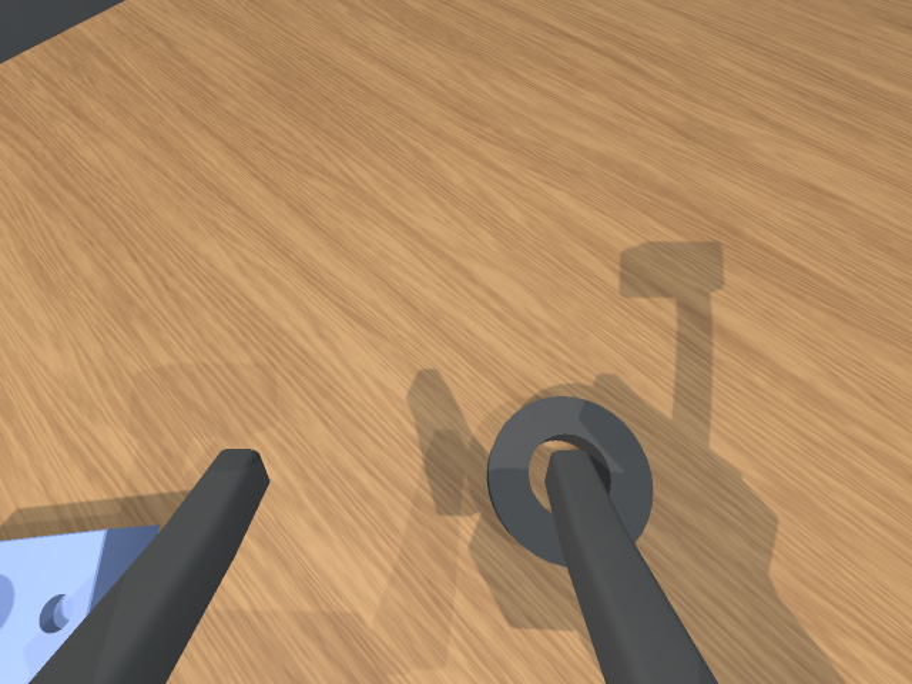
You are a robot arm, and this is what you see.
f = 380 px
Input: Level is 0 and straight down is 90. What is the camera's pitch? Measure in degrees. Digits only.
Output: 68
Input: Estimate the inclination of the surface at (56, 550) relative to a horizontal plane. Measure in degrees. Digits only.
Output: 0
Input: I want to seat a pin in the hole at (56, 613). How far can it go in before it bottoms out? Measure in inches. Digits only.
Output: 0.2
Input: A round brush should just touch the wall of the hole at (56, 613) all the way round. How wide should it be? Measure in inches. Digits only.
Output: 0.5
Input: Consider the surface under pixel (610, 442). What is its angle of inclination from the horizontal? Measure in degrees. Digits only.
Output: 0
